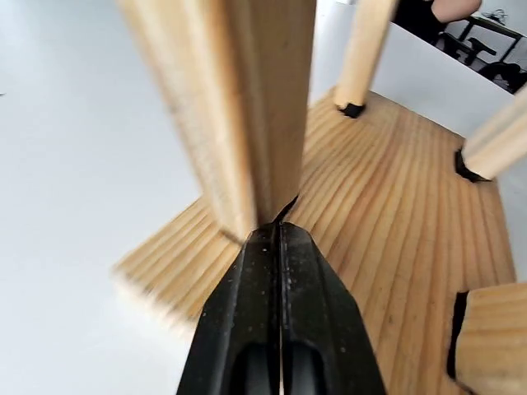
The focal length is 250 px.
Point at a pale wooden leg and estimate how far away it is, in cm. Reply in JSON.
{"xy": [374, 14], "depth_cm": 13.8}
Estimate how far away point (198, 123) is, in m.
0.06
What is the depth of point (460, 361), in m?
0.09
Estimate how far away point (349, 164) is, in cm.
14.1
